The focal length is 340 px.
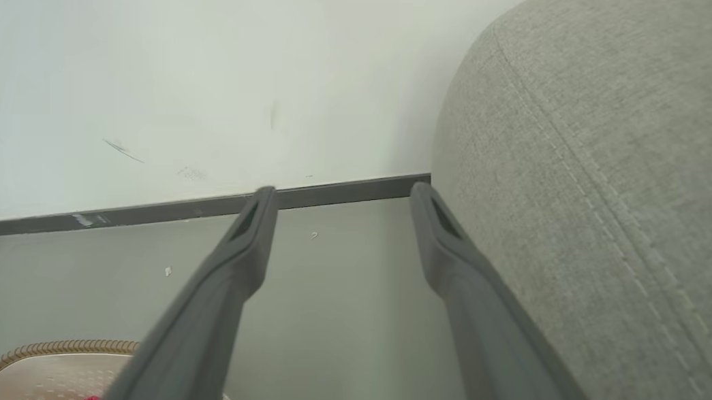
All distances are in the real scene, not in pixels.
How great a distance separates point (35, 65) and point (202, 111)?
179 millimetres

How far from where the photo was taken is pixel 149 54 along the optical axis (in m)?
0.341

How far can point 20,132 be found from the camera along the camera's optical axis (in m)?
0.359

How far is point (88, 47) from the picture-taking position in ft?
1.074

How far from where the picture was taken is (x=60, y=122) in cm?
36.1

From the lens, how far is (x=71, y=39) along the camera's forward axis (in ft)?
1.051

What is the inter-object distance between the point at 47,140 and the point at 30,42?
113 mm

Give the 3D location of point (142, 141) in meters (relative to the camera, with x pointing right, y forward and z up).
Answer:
(-0.259, 0.389, 0.072)

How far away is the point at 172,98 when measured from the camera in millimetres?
369

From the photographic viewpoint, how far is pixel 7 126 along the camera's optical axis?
353 millimetres

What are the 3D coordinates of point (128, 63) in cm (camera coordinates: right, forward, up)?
(-24.4, 34.2, 14.7)

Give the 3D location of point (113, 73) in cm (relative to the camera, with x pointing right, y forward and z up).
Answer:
(-26.3, 34.4, 13.8)

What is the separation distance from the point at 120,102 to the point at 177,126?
0.065 metres

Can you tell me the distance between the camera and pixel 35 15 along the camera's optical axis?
0.303 meters

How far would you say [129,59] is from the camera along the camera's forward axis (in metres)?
0.340
